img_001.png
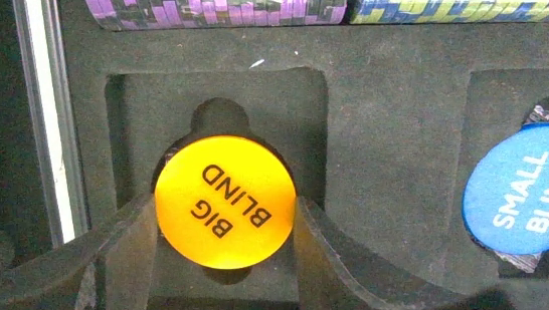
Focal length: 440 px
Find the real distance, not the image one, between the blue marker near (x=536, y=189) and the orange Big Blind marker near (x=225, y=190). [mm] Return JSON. {"answer_mm": 105}
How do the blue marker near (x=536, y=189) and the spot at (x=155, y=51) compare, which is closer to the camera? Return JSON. {"answer": "spot at (x=155, y=51)"}
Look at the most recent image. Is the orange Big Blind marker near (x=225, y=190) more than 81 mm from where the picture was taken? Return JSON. {"answer": true}
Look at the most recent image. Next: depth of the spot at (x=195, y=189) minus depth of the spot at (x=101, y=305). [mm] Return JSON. {"answer_mm": 54}
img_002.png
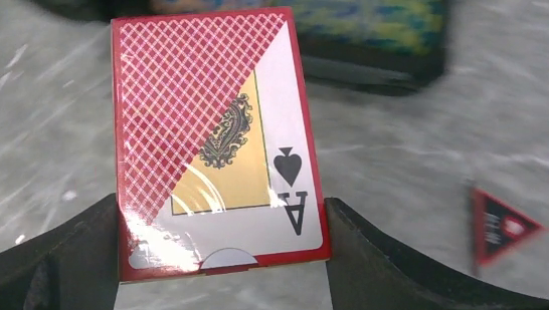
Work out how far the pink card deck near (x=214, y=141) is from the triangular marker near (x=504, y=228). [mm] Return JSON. {"answer_mm": 269}
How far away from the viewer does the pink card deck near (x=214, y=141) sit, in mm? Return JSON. {"answer_mm": 145}
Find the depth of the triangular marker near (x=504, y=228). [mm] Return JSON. {"answer_mm": 330}
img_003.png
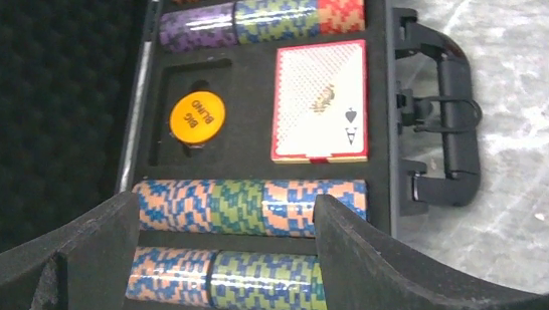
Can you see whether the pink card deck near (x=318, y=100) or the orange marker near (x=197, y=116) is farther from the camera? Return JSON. {"answer": "orange marker"}
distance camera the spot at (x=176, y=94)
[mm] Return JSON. {"answer_mm": 377}
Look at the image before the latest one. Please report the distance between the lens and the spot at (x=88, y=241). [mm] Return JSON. {"answer_mm": 103}
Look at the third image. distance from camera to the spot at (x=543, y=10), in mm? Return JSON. {"answer_mm": 360}
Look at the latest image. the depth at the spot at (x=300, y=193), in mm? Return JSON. {"answer_mm": 291}
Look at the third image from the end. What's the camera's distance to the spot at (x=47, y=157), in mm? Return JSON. {"answer_mm": 130}
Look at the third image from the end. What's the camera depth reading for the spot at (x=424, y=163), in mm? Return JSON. {"answer_mm": 135}
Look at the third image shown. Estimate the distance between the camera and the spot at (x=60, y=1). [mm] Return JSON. {"answer_mm": 328}
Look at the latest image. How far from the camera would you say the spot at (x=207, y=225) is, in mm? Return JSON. {"answer_mm": 308}
